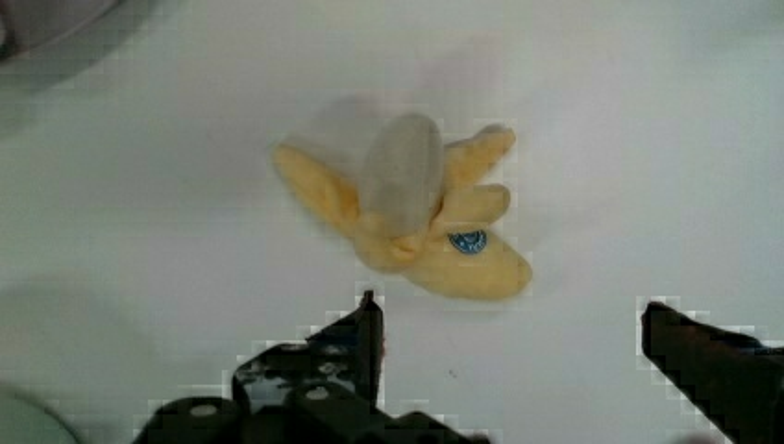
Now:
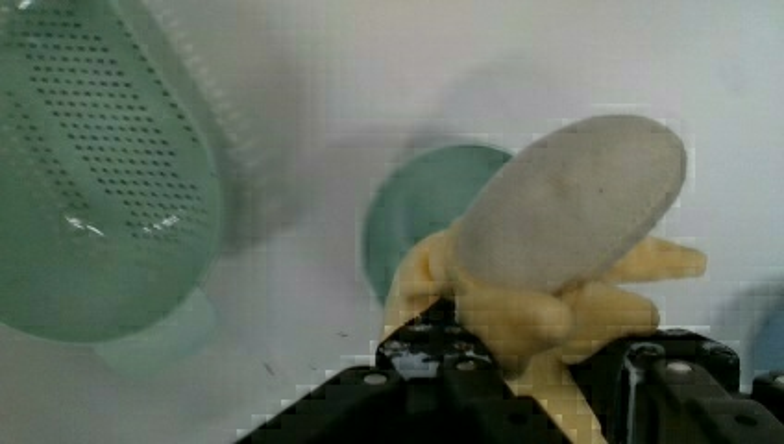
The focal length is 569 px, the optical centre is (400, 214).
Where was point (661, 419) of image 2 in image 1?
on the gripper
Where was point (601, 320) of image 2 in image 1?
moved
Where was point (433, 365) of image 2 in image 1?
on the gripper
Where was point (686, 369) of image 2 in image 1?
on the gripper
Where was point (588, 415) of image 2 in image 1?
moved
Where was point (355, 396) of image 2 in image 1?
on the gripper
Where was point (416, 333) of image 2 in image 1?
on the gripper
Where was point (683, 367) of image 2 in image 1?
on the gripper
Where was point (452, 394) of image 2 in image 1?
on the gripper
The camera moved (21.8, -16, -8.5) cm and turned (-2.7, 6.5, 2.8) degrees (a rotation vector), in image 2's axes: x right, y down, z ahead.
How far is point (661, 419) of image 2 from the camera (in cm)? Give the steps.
Same point in image 1: it moves with the camera, so can't triangulate
Depth by eye ≈ 11.6 cm
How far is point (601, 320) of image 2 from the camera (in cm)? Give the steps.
Same point in image 1: it moved, so can't triangulate
Depth by eye ≈ 13.6 cm
